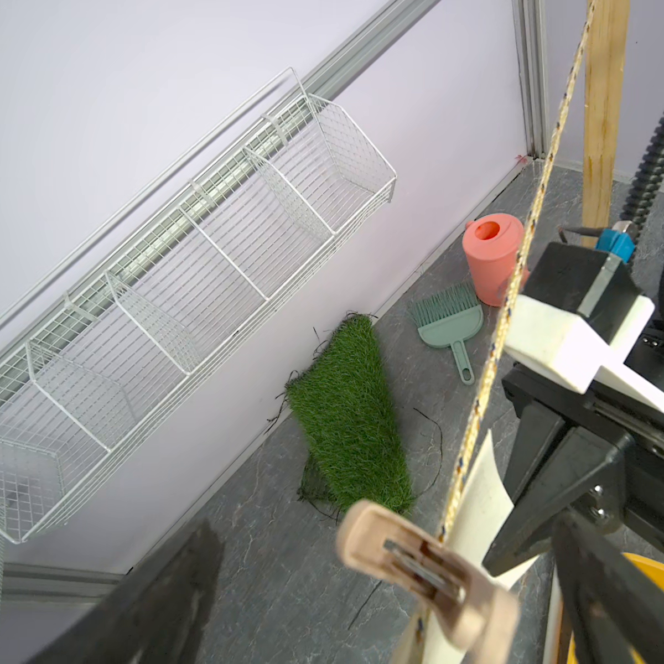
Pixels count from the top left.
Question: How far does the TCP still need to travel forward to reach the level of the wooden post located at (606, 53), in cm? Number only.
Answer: 29.1

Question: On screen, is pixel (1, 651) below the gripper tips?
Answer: Yes

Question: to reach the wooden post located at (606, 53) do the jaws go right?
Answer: Yes

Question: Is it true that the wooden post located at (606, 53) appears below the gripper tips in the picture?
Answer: No

